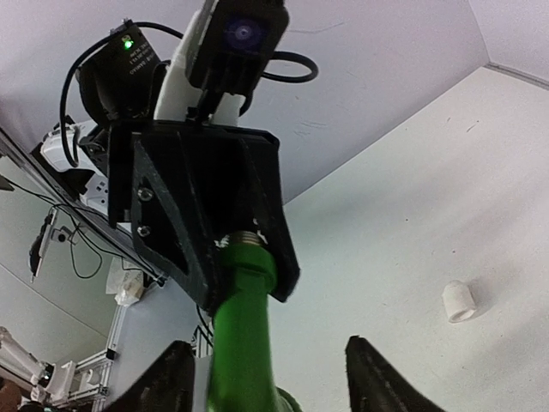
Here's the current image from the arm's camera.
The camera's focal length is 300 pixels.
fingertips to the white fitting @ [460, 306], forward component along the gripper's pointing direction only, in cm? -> 11.0 cm
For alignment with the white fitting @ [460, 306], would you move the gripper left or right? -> right
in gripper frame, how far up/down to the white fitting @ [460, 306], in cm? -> 11.0 cm down
